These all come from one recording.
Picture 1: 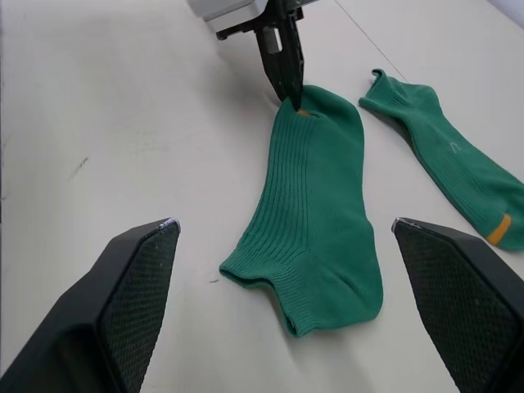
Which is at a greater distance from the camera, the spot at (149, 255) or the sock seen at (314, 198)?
the sock seen at (314, 198)
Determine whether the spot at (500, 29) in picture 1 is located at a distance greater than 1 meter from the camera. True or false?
false
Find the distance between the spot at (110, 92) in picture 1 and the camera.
about 0.256 meters
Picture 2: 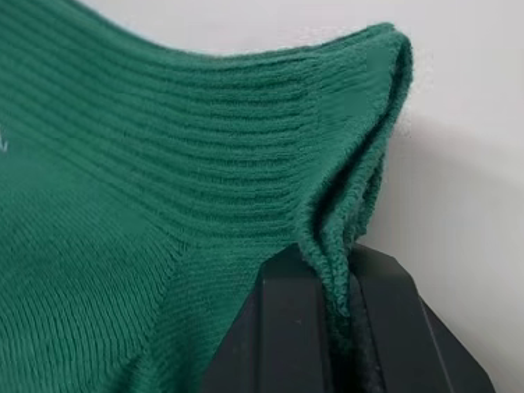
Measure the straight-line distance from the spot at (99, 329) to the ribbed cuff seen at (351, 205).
about 0.055 meters
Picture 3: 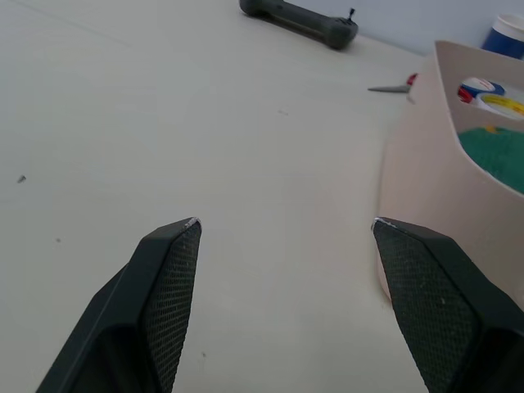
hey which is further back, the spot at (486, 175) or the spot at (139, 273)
the spot at (486, 175)
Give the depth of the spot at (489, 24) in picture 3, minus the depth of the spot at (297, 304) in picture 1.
0.396 meters
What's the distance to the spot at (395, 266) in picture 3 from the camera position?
about 0.091 meters
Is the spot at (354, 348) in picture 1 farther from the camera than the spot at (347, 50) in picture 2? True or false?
true
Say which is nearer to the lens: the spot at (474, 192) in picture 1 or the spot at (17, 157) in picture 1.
the spot at (17, 157) in picture 1
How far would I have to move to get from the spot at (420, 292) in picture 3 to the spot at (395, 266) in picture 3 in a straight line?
about 0.016 meters
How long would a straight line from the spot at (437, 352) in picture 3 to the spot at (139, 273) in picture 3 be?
about 0.065 meters
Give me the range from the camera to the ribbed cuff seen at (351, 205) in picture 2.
about 0.083 meters
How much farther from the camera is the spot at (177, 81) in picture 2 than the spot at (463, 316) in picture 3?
0.067 meters
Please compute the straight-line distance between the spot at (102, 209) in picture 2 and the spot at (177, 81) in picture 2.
about 0.034 meters
